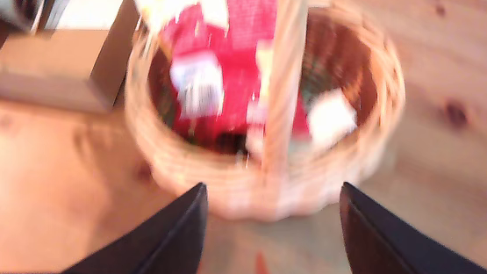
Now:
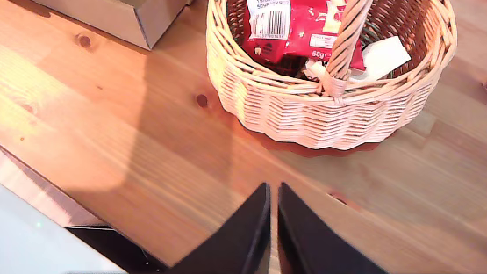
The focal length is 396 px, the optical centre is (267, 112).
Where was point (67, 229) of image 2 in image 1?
out of view
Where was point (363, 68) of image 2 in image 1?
[309, 137]
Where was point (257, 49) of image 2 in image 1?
[190, 130]
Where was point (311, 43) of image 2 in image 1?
[248, 118]
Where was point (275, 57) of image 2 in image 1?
[211, 135]
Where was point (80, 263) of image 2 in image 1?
out of view
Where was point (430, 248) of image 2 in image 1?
out of view
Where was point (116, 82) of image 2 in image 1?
[48, 169]
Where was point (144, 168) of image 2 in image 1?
hidden
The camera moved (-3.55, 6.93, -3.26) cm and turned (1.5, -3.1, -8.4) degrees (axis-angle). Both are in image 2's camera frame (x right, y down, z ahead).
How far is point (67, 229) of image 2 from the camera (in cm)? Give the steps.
Match in image 1: out of view, so can't triangulate
Depth ≈ 36.0 cm
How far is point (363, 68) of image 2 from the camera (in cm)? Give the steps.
Match in image 1: (309, 137)
Lens distortion: small
With the camera's turn undone = (309, 137) rotated by (-1.5, 3.1, 8.4) degrees = (326, 155)
Shift in y = 155 - 68 = 87 px
Pixels from centre = 155 - 112 = 43 px
Depth = (focal length × move down - pixels from centre × move ahead) / shift = (396 × 6.93 - 43 × (-3.26)) / 87 = (2744.28 - (-140.18)) / 87 = 2884.46 / 87 = 33.2 cm
